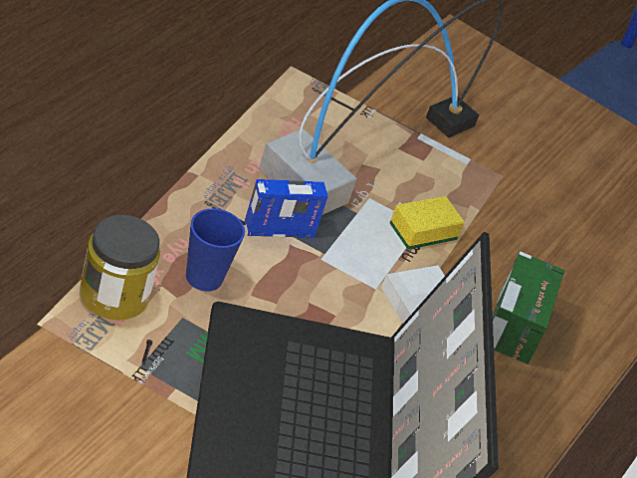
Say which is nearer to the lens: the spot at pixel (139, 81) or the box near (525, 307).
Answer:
The box near (525, 307), it seems.
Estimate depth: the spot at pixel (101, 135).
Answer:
Depth: 3.49 metres.
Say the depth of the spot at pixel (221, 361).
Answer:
1.87 metres.
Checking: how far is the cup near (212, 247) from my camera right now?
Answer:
I'd estimate 1.90 metres.
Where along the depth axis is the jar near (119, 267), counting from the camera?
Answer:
Its depth is about 1.83 metres.
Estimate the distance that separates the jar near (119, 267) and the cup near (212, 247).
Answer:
Around 0.13 metres.
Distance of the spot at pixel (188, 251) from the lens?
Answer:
Approximately 1.94 metres.
